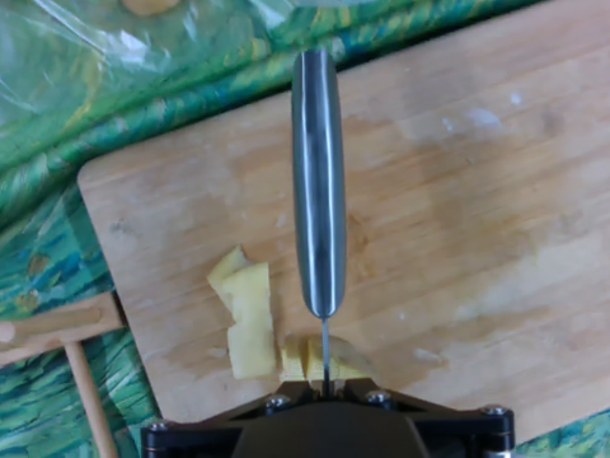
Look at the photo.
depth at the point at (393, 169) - 31.3 centimetres
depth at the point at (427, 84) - 31.6 centimetres
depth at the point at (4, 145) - 33.7 centimetres
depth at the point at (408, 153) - 31.4 centimetres
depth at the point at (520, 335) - 30.8 centimetres
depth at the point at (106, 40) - 33.9 centimetres
